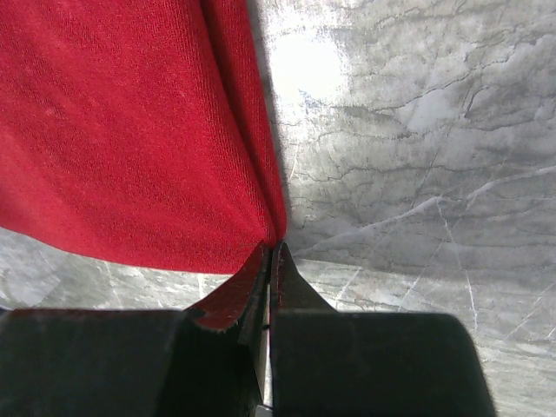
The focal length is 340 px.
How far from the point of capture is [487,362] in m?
0.149

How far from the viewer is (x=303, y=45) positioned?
0.090 m

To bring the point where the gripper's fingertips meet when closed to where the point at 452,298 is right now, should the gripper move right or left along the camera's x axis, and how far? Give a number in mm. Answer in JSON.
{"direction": "right", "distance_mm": 70}

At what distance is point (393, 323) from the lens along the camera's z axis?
33mm

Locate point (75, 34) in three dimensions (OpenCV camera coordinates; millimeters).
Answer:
(-66, -54, 105)

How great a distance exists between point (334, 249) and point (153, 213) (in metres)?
0.082

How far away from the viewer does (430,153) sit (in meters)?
0.096

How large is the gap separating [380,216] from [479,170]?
0.034m

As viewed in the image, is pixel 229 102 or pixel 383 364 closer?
pixel 383 364

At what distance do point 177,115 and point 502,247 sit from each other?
113 mm

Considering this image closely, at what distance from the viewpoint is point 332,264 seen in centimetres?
14.5

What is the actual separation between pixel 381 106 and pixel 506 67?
2.9 centimetres

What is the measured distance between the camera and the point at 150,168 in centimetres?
13.6

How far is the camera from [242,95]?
0.338 feet

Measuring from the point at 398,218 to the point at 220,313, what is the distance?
0.229 feet

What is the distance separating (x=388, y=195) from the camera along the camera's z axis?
111 mm

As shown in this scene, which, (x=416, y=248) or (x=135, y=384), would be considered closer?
(x=135, y=384)

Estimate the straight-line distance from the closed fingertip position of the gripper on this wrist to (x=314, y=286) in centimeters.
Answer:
2.9

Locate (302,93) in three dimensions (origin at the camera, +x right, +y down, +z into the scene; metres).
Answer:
(0.005, -0.033, 0.099)

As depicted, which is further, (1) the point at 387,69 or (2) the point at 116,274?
(2) the point at 116,274

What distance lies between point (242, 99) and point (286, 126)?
0.016m

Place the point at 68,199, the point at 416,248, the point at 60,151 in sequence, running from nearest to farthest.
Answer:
the point at 416,248 < the point at 60,151 < the point at 68,199

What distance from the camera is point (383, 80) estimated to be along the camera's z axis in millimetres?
88

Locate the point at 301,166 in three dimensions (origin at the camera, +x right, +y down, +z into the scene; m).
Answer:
(0.006, -0.014, 0.117)

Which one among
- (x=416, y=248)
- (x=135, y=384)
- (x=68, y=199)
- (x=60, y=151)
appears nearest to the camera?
(x=135, y=384)

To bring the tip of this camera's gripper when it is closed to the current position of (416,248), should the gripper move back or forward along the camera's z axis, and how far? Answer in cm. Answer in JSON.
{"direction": "back", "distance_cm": 2.8}

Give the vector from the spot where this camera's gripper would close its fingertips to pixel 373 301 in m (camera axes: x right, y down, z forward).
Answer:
(0.044, 0.023, 0.002)
